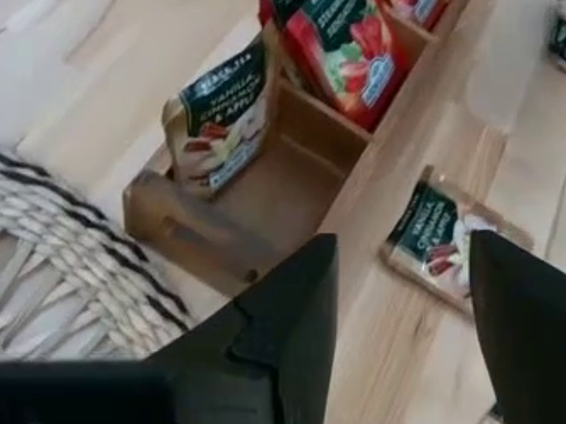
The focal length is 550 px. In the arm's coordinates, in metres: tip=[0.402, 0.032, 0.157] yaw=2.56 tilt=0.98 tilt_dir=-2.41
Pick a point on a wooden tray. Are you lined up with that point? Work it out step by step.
Wooden tray: at (225, 235)
Where the gripper would land if lowered vertically: (254, 397)
Offset right in the image: about -0.027 m
Offset up in the image: about 0.041 m
Image right, in the arm's axes = (cos(yaw), sin(yaw)) = (cos(2.56), sin(2.56)) = (-0.836, 0.549)
Image up, in the arm's axes = (-sin(yaw), cos(yaw)) = (-0.549, -0.836)
Move = offset right * image right + offset up * image up = -0.027 * (-0.836, 0.549) + 0.041 * (-0.549, -0.836) = (0.000, -0.049) m
Goal = tip + move = (0.402, 0.032) + (0.000, -0.049) = (0.402, -0.017) m
Length of the move = sqrt(0.000^2 + (-0.049)^2) = 0.049 m
Lined up (within 0.02 m)? 0.049 >= 0.02, so no
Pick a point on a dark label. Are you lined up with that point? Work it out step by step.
Dark label: at (225, 92)
Where the gripper would land if lowered vertically: (254, 397)
Offset right in the image: about -0.036 m
Offset up in the image: about 0.091 m
Image right, in the arm's axes = (cos(yaw), sin(yaw)) = (cos(2.56), sin(2.56)) = (-0.836, 0.549)
Image up, in the arm's axes = (-sin(yaw), cos(yaw)) = (-0.549, -0.836)
Move = offset right * image right + offset up * image up = -0.036 * (-0.836, 0.549) + 0.091 * (-0.549, -0.836) = (-0.020, -0.096) m
Goal = tip + move = (0.402, 0.032) + (-0.020, -0.096) = (0.382, -0.064) m
Length of the move = sqrt((-0.020)^2 + (-0.096)^2) = 0.098 m
Lined up (within 0.02 m)? 0.098 >= 0.02, so no
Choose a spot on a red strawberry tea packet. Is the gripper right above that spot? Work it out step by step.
Red strawberry tea packet: at (357, 59)
Where the gripper would land if lowered vertically: (254, 397)
Offset right in the image: about 0.024 m
Offset up in the image: about 0.142 m
Image right, in the arm's axes = (cos(yaw), sin(yaw)) = (cos(2.56), sin(2.56)) = (-0.836, 0.549)
Image up, in the arm's axes = (-sin(yaw), cos(yaw)) = (-0.549, -0.836)
Move = offset right * image right + offset up * image up = 0.024 * (-0.836, 0.549) + 0.142 * (-0.549, -0.836) = (-0.098, -0.106) m
Goal = tip + move = (0.402, 0.032) + (-0.098, -0.106) = (0.304, -0.074) m
Length of the move = sqrt((-0.098)^2 + (-0.106)^2) = 0.144 m
Lined up (within 0.02 m)? 0.144 >= 0.02, so no
